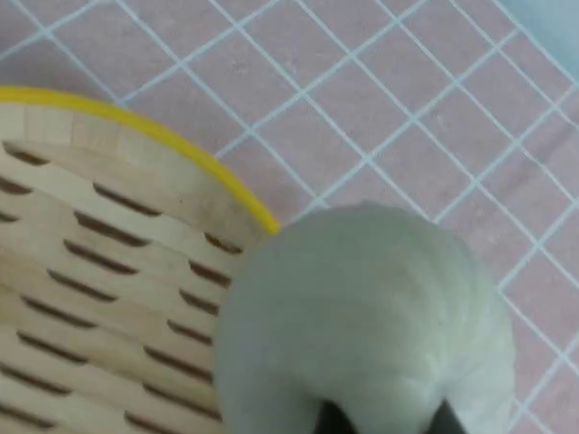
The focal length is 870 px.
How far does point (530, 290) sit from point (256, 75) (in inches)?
7.19

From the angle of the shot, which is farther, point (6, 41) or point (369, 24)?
point (369, 24)

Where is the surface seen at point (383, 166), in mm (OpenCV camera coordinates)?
(50, -27, 456)

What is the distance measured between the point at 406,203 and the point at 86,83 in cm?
16.9

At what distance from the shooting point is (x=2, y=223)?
0.363 metres

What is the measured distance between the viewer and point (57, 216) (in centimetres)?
36.9

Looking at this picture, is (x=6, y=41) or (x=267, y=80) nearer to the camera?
(x=6, y=41)

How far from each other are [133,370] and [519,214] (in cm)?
22.8

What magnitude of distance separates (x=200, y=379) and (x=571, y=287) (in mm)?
214

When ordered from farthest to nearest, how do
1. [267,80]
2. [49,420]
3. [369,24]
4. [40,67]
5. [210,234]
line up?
[369,24]
[267,80]
[40,67]
[210,234]
[49,420]

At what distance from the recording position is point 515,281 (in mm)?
450

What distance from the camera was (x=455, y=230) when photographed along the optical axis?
0.452 meters

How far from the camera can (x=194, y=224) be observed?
37.8cm

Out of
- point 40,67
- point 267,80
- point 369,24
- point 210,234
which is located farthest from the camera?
point 369,24

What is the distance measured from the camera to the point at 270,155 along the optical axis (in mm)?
439

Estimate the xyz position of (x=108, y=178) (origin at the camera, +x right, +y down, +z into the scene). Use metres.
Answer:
(-0.076, -0.016, 0.377)

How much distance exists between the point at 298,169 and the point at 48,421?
173mm

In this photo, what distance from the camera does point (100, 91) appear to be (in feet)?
1.401

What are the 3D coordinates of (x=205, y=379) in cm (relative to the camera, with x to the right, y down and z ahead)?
(-3.5, 6.8, 36.4)

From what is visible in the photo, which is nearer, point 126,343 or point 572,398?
point 126,343

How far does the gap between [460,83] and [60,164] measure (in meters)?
0.233

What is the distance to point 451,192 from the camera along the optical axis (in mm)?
461

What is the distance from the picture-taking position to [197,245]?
37.6cm
